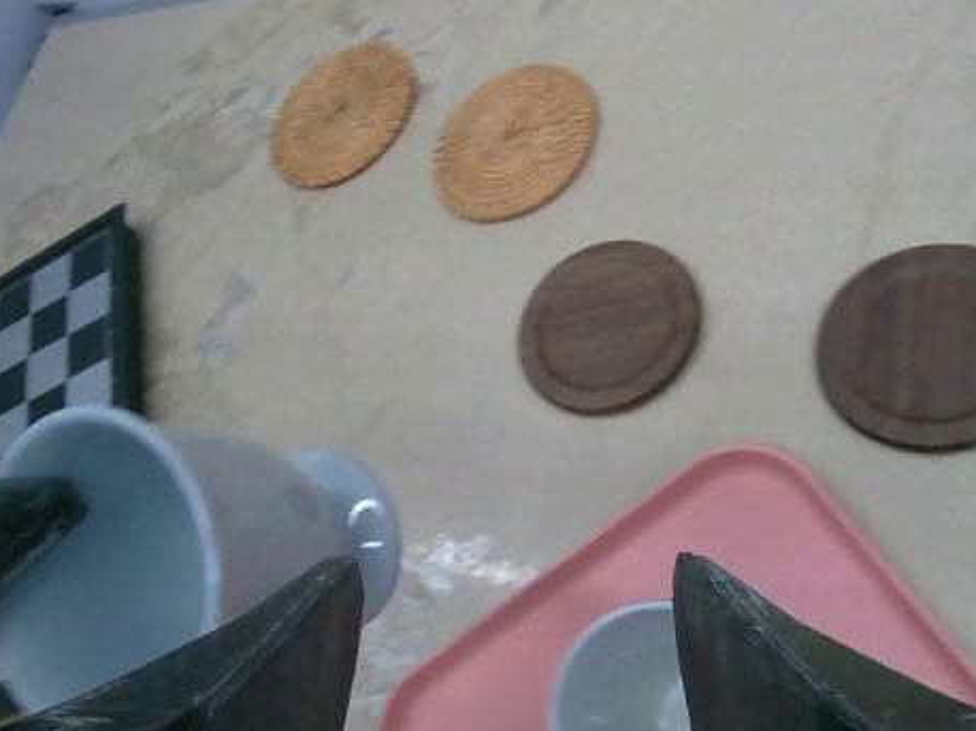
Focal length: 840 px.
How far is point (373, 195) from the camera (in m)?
0.497
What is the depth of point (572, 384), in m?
0.393
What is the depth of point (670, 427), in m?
0.372
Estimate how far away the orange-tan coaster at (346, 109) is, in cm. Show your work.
True size: about 10.7 cm
Edges: (288, 181), (397, 50)
Apparent size = sqrt((397 - 288)^2 + (181 - 50)^2) = 170 px
Depth = focal length * true size / apparent size = 840 * 10.7 / 170 = 52.9 cm
